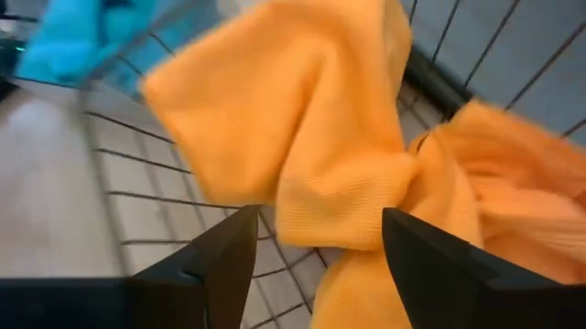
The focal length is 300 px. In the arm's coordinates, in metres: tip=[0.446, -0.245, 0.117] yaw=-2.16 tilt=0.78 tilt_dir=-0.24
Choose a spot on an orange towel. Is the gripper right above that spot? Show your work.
Orange towel: pixel (271, 97)
Going straight down, the gripper lands at: (345, 233)
Gap right in the picture ≈ -0.033 m
Gap up in the picture ≈ 0.072 m
Picture right, in the arm's axes = (cos(yaw), sin(yaw)) = (cos(-2.16), sin(-2.16)) = (-0.556, -0.831)
Picture up, in the arm's axes = (-sin(yaw), cos(yaw)) = (0.831, -0.556)
Move = gap right * picture right + gap up * picture up = -0.033 * (-0.556, -0.831) + 0.072 * (0.831, -0.556) = (0.078, -0.013) m
New position = tip + move = (0.446, -0.245) + (0.078, -0.013) = (0.524, -0.258) m
Length of the move = sqrt(0.078^2 + (-0.013)^2) = 0.079 m
Lined up (within 0.02 m)? 0.079 >= 0.02, so no
